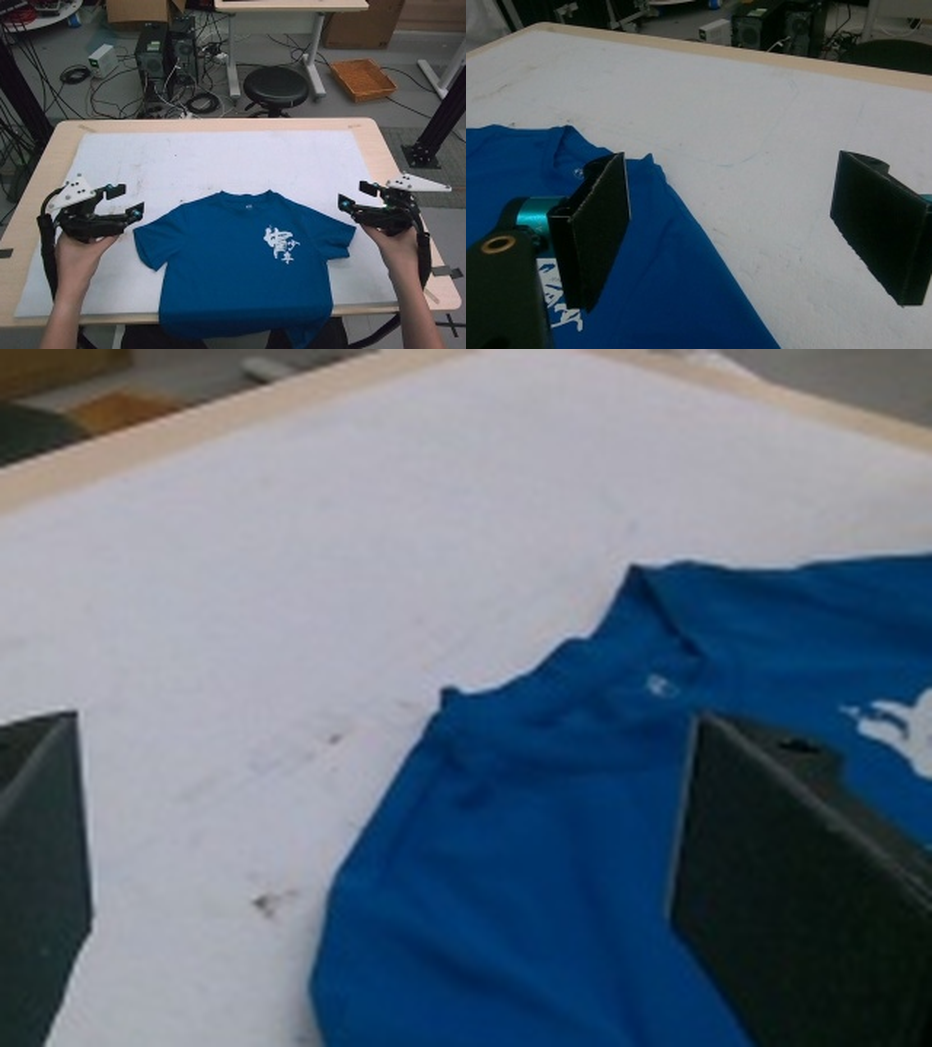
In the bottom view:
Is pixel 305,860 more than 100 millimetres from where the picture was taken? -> Yes
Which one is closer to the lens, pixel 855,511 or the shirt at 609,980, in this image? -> shirt at 609,980
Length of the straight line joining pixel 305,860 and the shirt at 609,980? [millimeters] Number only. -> 87
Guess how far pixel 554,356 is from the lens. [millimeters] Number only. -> 675
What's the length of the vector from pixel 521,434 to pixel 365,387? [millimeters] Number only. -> 102
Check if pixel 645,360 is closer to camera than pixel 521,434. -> No
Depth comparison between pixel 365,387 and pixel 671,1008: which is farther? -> pixel 365,387
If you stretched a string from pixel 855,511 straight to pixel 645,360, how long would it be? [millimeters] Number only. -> 221
